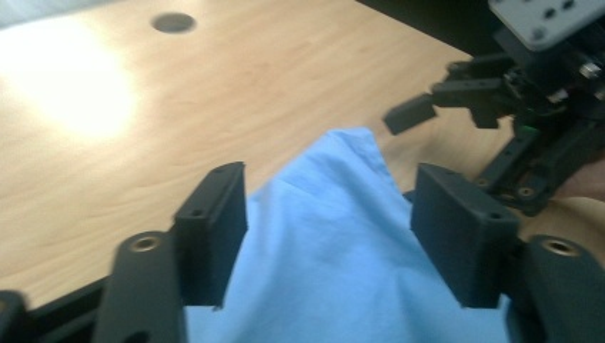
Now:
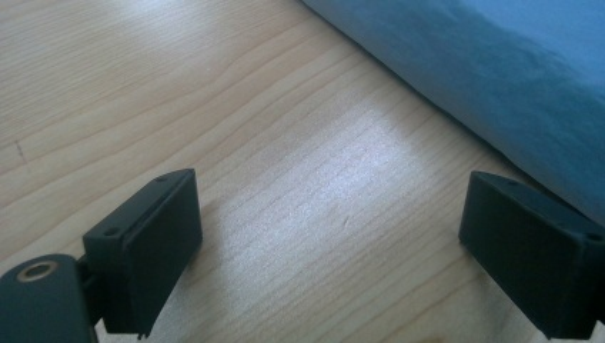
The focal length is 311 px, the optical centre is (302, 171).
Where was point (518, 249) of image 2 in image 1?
on the gripper
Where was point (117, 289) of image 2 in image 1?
on the gripper
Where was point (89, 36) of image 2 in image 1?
out of view
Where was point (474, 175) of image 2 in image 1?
on the gripper
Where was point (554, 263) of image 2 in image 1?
on the gripper
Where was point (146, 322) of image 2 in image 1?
on the gripper
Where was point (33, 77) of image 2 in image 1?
out of view
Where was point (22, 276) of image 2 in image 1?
on the gripper
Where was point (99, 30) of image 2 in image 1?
out of view
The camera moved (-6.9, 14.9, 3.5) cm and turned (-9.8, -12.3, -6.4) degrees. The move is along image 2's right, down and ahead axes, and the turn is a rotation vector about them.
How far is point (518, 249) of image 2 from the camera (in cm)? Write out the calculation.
Same point in image 1: it moves with the camera, so can't triangulate
Depth by eye ≈ 7.0 cm
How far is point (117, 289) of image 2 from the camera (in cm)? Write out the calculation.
Same point in image 1: it moves with the camera, so can't triangulate
Depth by eye ≈ 5.9 cm
